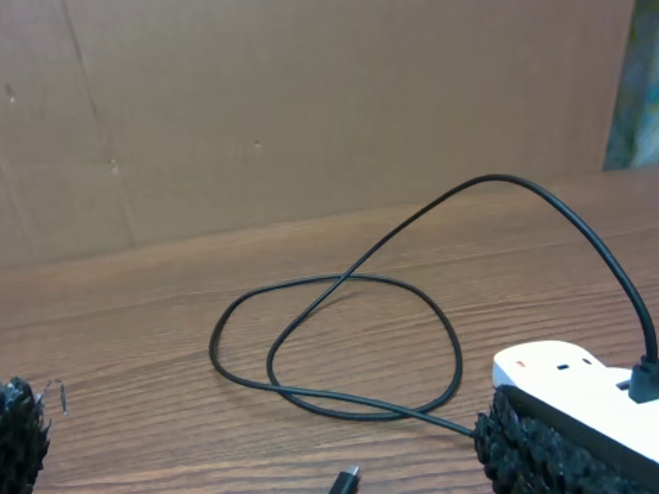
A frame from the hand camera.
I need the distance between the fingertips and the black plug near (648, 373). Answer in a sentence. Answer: Measured at the fingertips, my distance to the black plug near (648, 373) is 13.6 cm.
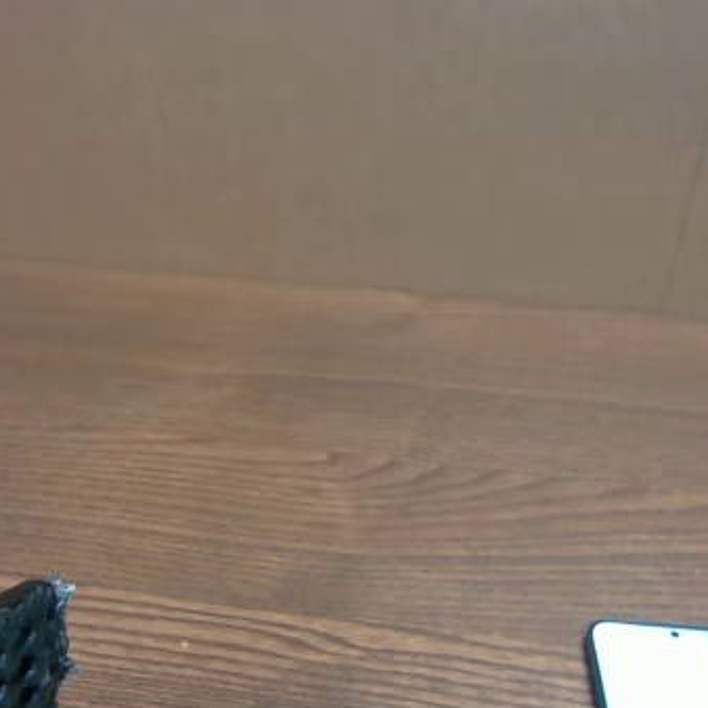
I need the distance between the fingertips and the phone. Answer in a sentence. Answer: Measured at the fingertips, my distance to the phone is 23.1 cm.
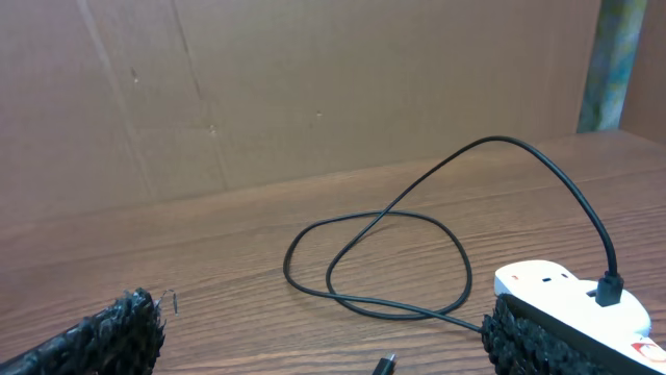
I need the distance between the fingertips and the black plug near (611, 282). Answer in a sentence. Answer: Measured at the fingertips, my distance to the black plug near (611, 282) is 13.6 cm.
